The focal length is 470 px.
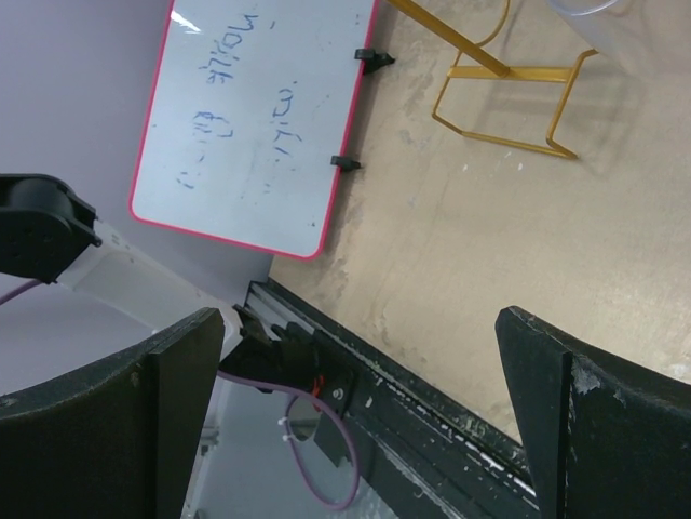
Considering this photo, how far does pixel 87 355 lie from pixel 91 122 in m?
0.371

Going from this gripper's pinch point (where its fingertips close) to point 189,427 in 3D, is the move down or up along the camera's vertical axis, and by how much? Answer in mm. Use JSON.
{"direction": "down", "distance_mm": 26}

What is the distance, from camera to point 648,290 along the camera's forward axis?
31.9cm

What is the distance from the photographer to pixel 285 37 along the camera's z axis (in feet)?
2.202

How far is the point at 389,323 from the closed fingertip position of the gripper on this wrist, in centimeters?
40.7

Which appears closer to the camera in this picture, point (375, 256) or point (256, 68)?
point (375, 256)

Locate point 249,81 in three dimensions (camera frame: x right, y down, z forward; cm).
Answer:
(-13.6, -25.4, 67.8)

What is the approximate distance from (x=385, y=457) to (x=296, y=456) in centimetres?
18.7

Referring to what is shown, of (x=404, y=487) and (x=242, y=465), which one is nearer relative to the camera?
(x=404, y=487)

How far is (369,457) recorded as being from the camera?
20.42 inches

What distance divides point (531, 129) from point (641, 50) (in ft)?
0.866

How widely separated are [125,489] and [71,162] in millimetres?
751

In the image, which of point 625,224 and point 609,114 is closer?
point 625,224

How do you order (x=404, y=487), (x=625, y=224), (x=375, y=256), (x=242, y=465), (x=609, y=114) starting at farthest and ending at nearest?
(x=242, y=465) > (x=375, y=256) > (x=404, y=487) > (x=609, y=114) > (x=625, y=224)

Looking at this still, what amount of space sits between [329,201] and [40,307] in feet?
1.571

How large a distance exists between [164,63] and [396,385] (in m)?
0.559

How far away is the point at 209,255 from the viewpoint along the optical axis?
851mm

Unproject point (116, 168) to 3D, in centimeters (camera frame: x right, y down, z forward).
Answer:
(-35.9, -14.3, 74.8)

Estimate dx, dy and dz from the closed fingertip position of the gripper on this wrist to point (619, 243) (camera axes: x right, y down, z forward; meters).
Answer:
(0.202, -0.029, 0.193)

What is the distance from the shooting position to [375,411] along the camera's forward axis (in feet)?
1.744

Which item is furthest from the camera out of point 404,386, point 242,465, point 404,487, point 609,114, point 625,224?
point 242,465

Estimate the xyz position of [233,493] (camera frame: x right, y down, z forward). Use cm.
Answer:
(-18.9, 39.5, 79.0)

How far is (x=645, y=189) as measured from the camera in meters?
0.334

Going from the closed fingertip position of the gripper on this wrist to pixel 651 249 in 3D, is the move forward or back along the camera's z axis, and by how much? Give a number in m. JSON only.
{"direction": "forward", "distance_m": 0.173}

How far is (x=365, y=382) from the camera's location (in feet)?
1.829

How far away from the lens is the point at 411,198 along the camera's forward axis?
55.8cm

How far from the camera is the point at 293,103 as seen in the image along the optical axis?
0.671 metres
